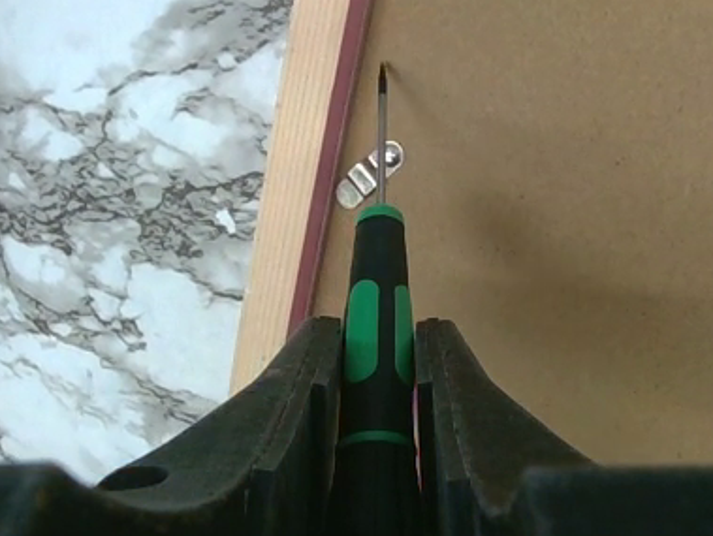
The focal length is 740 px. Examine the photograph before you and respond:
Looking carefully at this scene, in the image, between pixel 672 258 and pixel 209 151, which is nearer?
pixel 672 258

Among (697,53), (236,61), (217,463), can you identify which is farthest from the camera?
(236,61)

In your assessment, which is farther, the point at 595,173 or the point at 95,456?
the point at 95,456

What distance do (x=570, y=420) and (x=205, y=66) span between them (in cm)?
14.3

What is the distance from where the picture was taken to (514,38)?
169mm

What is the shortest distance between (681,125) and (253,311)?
0.416 ft

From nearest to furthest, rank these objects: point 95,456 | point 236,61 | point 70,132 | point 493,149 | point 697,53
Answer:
point 697,53, point 493,149, point 236,61, point 70,132, point 95,456

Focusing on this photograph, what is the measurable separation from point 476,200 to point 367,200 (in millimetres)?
31

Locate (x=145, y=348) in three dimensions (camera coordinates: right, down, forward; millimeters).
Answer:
(-70, 27, 254)

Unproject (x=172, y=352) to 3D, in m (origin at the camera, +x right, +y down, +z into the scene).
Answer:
(-0.060, 0.027, 0.248)

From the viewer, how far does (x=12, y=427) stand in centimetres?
29.4

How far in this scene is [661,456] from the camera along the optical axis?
173mm

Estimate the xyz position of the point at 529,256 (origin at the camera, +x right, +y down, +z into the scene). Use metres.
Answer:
(0.042, -0.003, 0.178)

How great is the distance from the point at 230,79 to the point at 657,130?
0.12 meters

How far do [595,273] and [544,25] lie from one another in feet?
0.19

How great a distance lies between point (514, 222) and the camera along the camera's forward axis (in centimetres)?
17.8

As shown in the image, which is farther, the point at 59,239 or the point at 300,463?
the point at 59,239

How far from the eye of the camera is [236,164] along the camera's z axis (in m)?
0.22

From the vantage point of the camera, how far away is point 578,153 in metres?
0.17

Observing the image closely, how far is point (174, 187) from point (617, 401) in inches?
5.71

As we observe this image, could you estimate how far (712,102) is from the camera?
15.2cm

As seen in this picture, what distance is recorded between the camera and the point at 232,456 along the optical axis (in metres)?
0.08

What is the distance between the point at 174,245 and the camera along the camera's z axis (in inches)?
9.39
